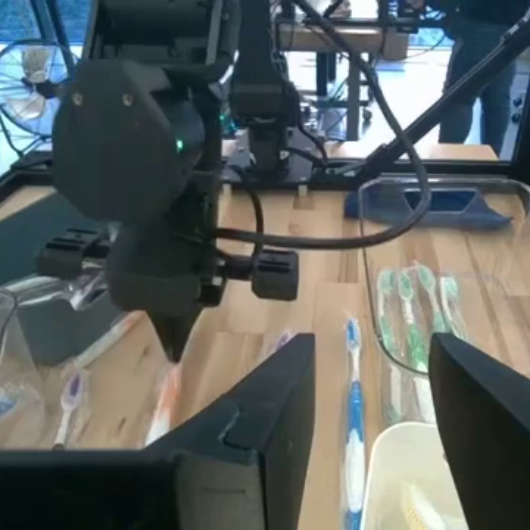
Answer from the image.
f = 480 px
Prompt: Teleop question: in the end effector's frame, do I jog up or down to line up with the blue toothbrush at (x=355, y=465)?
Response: down

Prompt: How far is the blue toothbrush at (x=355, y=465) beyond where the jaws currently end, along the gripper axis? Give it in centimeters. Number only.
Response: 16.8

